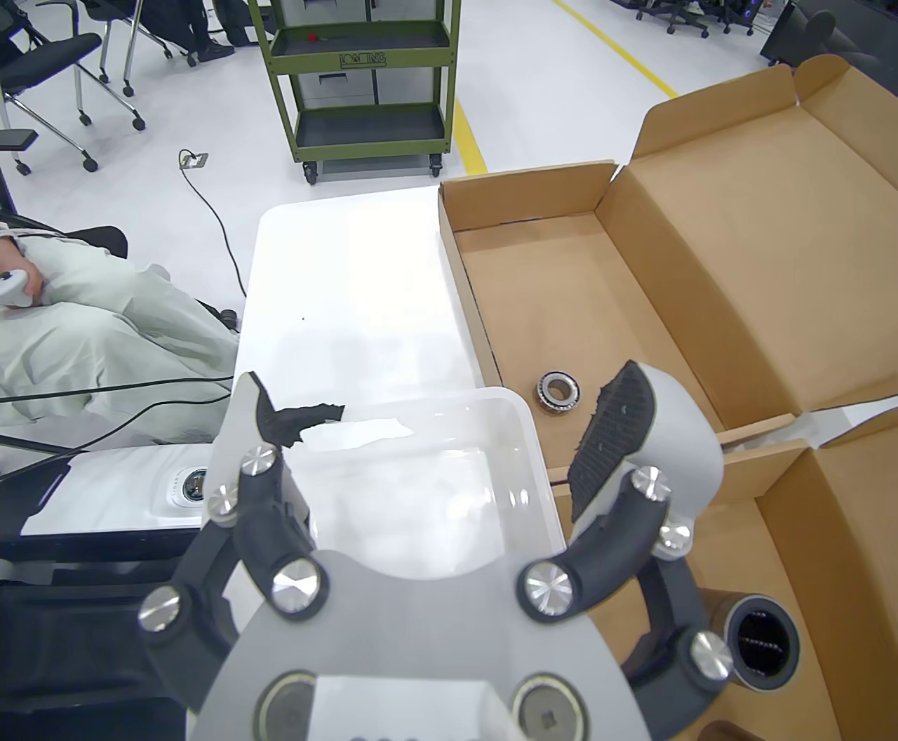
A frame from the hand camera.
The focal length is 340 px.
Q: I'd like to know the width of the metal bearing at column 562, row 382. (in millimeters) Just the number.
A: 38
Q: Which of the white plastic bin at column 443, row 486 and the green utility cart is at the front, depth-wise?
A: white plastic bin
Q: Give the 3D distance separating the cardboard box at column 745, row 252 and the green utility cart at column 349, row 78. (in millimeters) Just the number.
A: 1659
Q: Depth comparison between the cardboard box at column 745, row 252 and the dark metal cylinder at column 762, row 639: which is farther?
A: cardboard box
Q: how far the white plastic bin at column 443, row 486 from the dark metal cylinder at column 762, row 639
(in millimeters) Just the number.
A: 222
